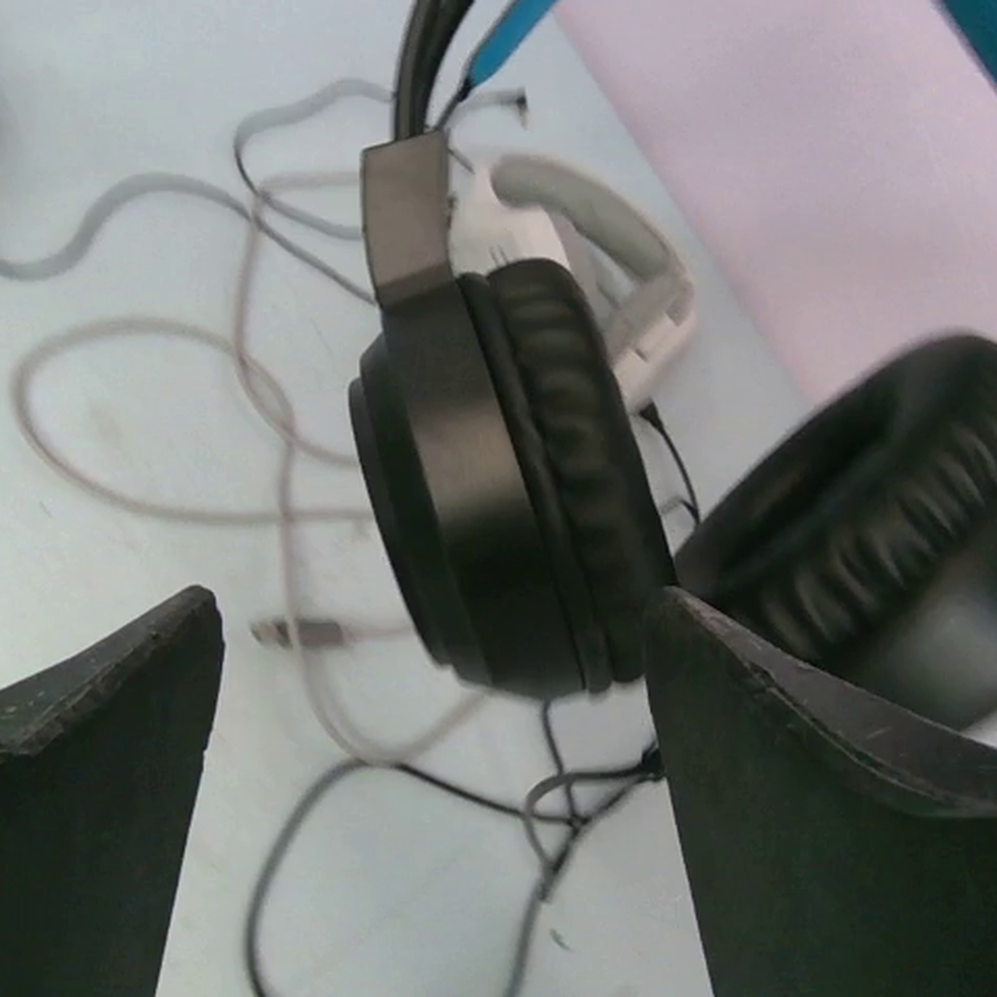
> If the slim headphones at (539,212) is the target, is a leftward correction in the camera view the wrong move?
yes
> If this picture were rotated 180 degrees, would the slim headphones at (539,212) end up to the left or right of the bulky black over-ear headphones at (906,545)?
right
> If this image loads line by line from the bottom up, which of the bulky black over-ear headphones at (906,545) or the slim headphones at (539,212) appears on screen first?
the bulky black over-ear headphones
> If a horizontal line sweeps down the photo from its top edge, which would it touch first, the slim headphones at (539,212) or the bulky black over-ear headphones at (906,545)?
the slim headphones
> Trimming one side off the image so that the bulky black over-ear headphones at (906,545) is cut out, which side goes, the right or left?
right
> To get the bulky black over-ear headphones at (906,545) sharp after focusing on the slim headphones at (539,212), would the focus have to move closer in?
yes
